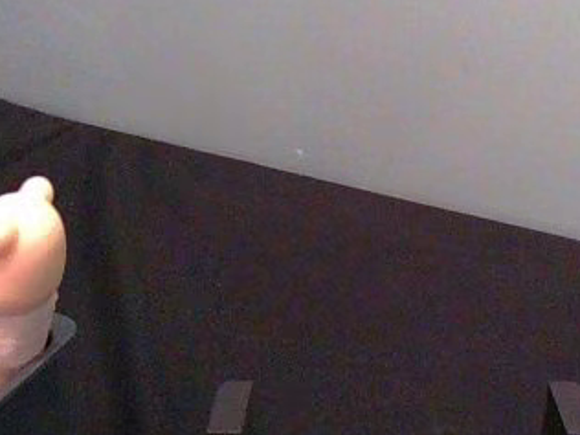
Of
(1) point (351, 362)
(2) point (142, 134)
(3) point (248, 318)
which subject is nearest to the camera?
(1) point (351, 362)

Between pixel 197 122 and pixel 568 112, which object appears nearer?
pixel 568 112

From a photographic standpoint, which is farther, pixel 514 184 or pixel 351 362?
pixel 514 184

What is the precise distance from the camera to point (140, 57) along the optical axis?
0.480m

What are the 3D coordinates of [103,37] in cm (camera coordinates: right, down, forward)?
(-12.2, -12.0, 48.7)

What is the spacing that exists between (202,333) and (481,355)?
0.410 feet

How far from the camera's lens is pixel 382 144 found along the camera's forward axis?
16.71 inches

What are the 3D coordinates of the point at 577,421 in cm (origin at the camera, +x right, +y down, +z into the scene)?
(6.0, 4.3, 14.8)

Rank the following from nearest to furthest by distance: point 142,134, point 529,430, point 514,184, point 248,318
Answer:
point 529,430 → point 248,318 → point 514,184 → point 142,134

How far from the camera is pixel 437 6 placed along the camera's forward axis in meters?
0.367

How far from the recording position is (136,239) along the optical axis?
39.6cm

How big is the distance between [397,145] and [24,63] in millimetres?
286

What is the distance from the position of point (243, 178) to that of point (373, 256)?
10.8 cm

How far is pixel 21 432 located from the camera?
0.147m

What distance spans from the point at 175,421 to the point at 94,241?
0.133 meters

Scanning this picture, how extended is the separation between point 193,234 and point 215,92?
0.363 ft

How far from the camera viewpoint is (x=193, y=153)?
1.562ft

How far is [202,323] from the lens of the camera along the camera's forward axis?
13.38 inches

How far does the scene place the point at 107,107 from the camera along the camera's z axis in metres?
0.518

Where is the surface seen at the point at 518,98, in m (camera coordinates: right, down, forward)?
(0.121, -0.063, 0.371)

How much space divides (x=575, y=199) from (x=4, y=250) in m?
0.324

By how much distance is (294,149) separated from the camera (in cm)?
45.8

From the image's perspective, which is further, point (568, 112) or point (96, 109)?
point (96, 109)
